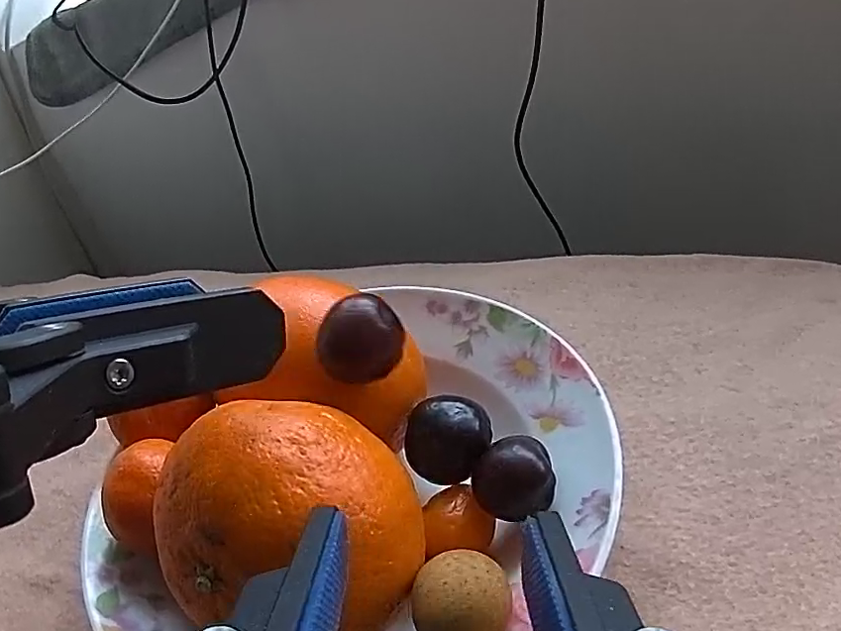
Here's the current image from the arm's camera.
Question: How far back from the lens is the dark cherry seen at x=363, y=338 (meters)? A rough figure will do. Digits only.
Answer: 0.17

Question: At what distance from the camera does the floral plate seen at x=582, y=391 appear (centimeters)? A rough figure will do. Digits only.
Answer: 19

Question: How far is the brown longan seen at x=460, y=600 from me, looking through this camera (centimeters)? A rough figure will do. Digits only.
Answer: 13

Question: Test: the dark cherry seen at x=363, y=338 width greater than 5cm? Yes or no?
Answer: no

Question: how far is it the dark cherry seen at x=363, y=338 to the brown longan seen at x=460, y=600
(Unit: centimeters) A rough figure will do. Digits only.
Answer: 7

